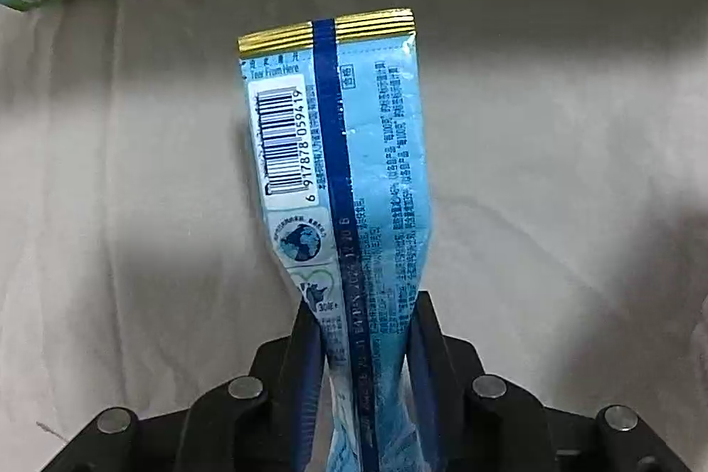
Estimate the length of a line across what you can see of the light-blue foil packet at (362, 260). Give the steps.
Actual size ≈ 3.5 cm
Endpoints: (285, 270), (426, 252)
Size in pixels = √((426 - 285)² + (270 - 252)²) = 142 px
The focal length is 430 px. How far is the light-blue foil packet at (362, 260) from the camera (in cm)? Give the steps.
Depth = focal length × actual size / size in pixels = 430 × 3.5 / 142 = 10.6 cm
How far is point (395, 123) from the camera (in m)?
0.099
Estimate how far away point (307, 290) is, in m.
0.104
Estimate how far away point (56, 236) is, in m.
0.138
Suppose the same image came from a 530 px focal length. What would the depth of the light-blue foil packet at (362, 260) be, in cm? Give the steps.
Depth = focal length × actual size / size in pixels = 530 × 3.5 / 142 = 13.1 cm
